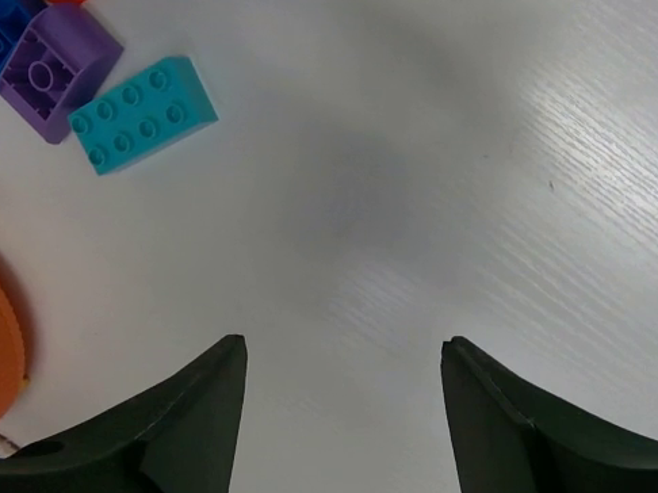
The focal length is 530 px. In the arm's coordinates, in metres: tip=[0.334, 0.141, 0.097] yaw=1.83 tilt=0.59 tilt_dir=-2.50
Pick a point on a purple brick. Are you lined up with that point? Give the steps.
Purple brick: pixel (64, 56)
Spot straight below the gripper: (402, 242)
Gap right in the picture ≈ -0.153 m
Gap up in the picture ≈ 0.085 m
Picture right, in the arm's axes = (cos(yaw), sin(yaw)) = (cos(1.83), sin(1.83)) = (-0.256, 0.967)
Picture up, in the arm's axes = (-sin(yaw), cos(yaw)) = (-0.967, -0.256)
Move = gap right * picture right + gap up * picture up = -0.153 * (-0.256, 0.967) + 0.085 * (-0.967, -0.256) = (-0.043, -0.170) m
Goal = tip + move = (0.334, 0.141) + (-0.043, -0.170) = (0.291, -0.029) m
Distance to move = sqrt((-0.043)^2 + (-0.170)^2) = 0.175 m
Lined up (within 0.02 m)? 0.175 >= 0.02, so no
